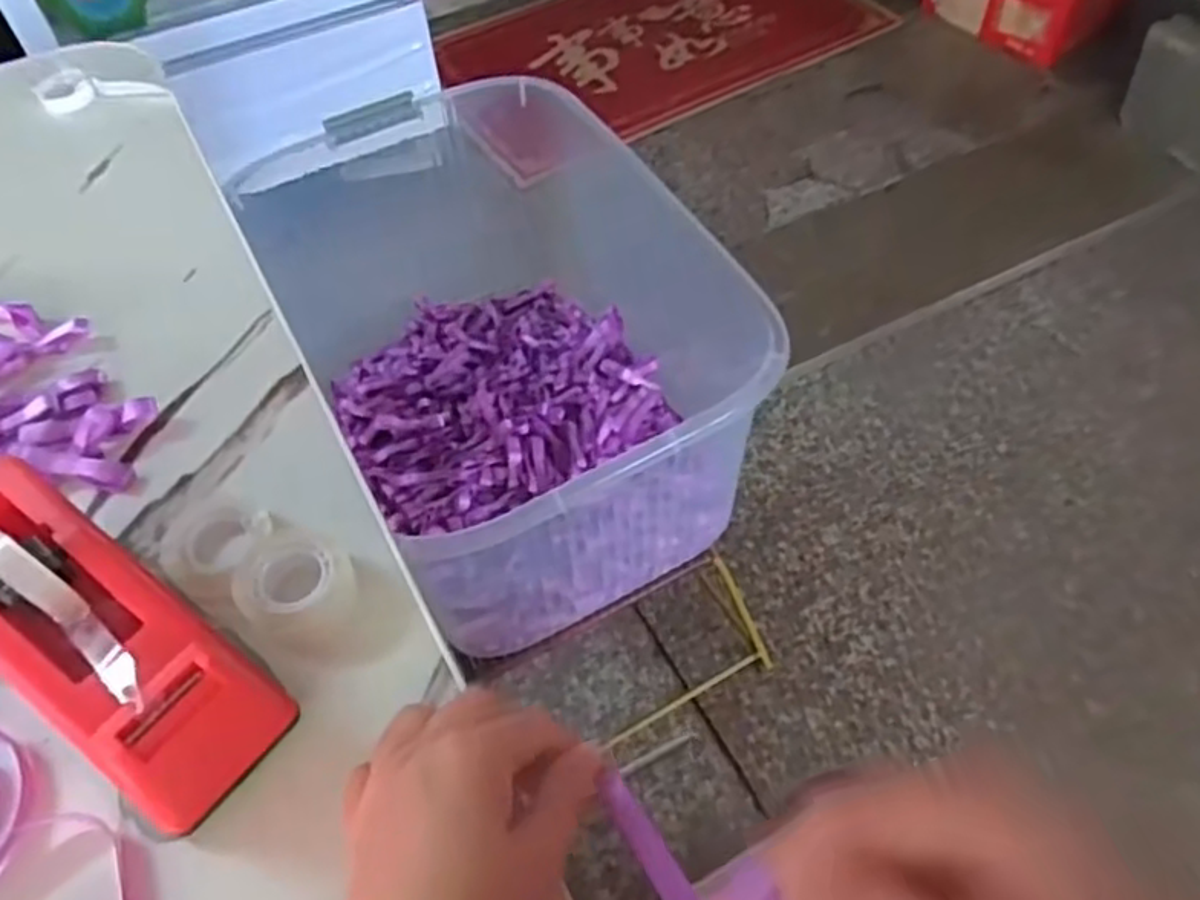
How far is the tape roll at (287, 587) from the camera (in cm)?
38.6
